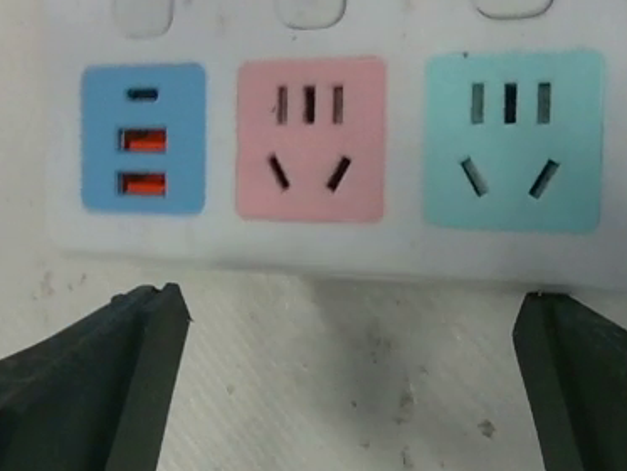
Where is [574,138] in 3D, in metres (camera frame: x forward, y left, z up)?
(0.131, -0.048, 0.018)

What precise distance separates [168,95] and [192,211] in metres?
0.03

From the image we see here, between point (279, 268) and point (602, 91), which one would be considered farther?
point (279, 268)

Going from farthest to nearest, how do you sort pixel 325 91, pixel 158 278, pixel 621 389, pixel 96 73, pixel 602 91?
1. pixel 158 278
2. pixel 96 73
3. pixel 325 91
4. pixel 602 91
5. pixel 621 389

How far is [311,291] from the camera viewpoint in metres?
0.19

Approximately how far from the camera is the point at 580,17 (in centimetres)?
12.9

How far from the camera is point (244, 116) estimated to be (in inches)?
6.22

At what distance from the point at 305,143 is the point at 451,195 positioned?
33 millimetres

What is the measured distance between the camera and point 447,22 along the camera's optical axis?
139mm

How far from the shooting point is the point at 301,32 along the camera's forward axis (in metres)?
0.15

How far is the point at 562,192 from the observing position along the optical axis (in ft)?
0.43

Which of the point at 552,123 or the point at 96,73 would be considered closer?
the point at 552,123

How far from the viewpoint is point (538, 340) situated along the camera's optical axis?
0.444 feet

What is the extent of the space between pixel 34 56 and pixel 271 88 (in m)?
0.10

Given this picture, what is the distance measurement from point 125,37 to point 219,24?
0.080ft

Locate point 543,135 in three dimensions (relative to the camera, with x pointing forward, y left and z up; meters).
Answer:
(0.133, -0.043, 0.019)

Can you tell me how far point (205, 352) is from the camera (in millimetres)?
203

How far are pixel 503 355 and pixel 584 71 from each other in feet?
0.23

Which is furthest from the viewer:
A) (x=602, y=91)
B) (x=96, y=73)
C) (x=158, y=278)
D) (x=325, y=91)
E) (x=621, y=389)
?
(x=158, y=278)

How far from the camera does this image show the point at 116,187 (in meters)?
0.17

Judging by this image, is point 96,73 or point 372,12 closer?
point 372,12

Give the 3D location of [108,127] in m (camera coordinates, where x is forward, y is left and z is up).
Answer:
(0.171, 0.047, 0.025)

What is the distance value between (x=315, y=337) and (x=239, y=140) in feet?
0.19
